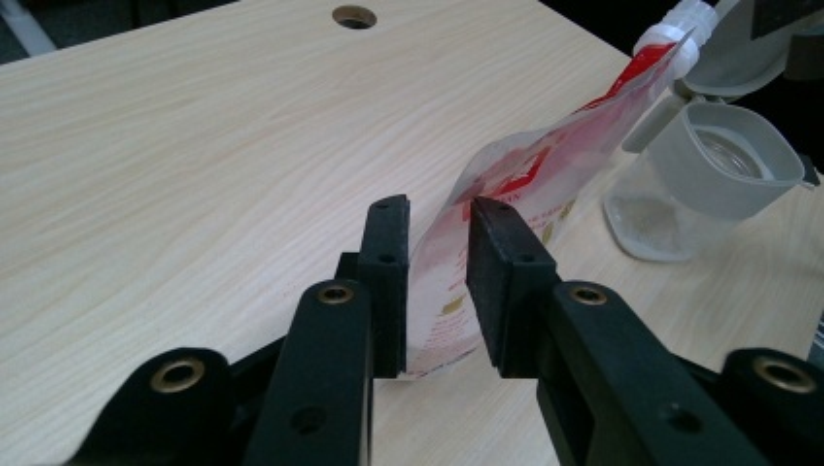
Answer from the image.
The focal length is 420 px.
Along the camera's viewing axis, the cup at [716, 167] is 26.6 centimeters out.
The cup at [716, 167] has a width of 8.4 centimeters.
